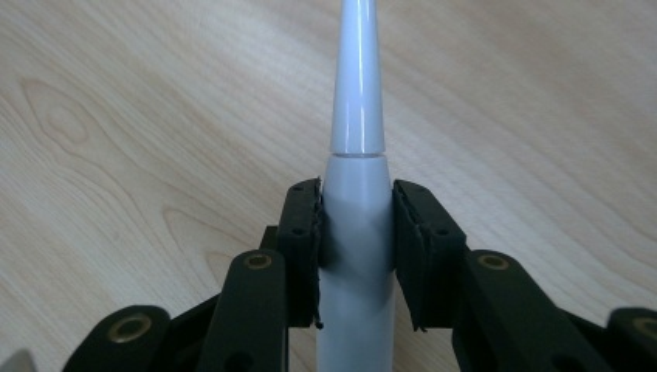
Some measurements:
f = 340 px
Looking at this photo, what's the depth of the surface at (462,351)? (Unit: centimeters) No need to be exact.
7 cm
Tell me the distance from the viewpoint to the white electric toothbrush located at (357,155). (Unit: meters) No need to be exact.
0.08 m
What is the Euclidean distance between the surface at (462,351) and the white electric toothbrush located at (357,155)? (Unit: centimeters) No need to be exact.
5 cm
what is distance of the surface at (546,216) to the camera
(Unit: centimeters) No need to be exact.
14 cm
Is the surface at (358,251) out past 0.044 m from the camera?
yes
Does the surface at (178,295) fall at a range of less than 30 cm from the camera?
yes
